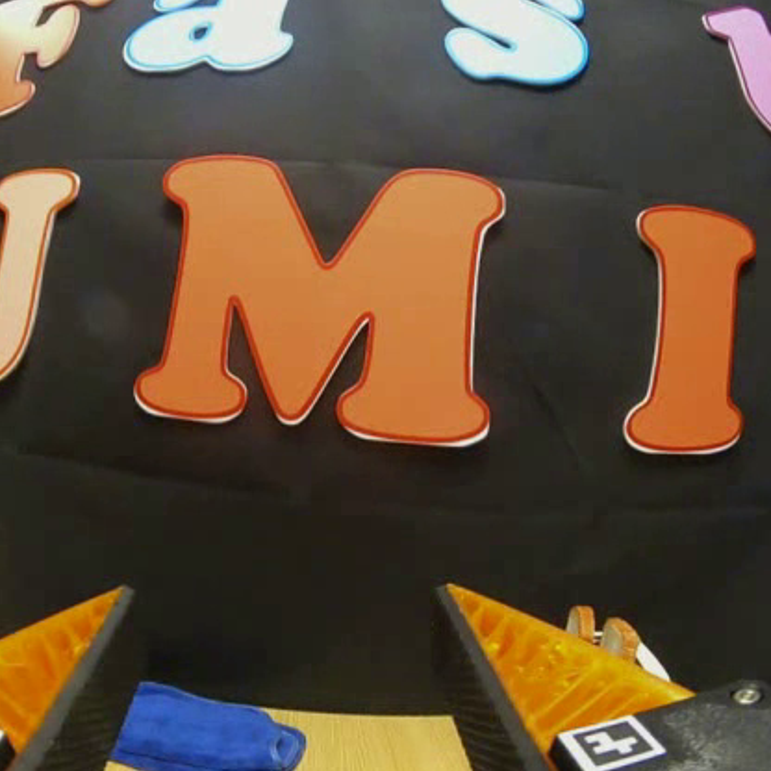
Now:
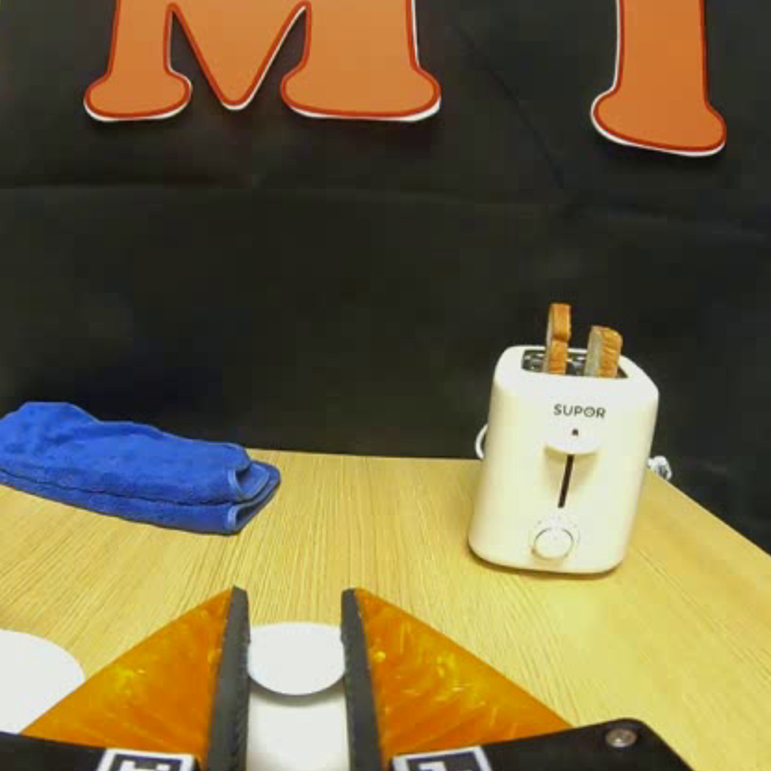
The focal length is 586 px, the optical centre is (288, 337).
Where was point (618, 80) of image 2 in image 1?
[651, 390]
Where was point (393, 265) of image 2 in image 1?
[429, 569]
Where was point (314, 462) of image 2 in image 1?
[333, 723]
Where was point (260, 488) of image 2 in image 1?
[293, 755]
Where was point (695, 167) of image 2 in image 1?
[711, 461]
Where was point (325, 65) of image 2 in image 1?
[382, 386]
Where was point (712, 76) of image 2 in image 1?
[736, 369]
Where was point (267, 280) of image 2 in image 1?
[307, 578]
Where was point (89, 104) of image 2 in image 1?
[139, 394]
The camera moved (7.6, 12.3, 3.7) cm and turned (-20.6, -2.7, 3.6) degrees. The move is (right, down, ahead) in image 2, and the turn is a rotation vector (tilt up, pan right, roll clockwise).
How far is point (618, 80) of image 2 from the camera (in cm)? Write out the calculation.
Same point in image 1: (651, 390)
Lens distortion: too large to triangulate
Depth ≈ 41.5 cm
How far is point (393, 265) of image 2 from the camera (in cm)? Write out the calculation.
Same point in image 1: (429, 569)
Lens distortion: too large to triangulate
Depth ≈ 53.1 cm
